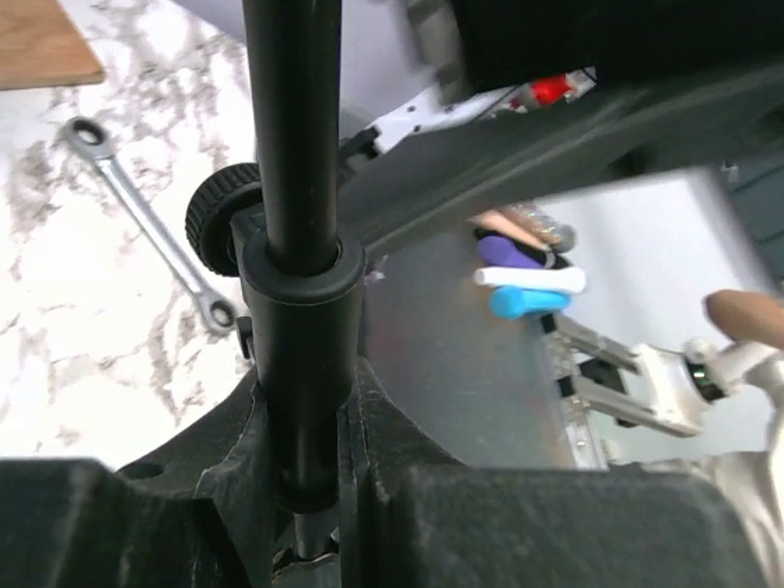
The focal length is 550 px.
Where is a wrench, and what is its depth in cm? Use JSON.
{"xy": [88, 139], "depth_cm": 48.8}
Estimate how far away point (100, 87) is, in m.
0.527
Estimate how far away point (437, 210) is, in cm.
12.0
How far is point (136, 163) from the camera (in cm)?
51.4
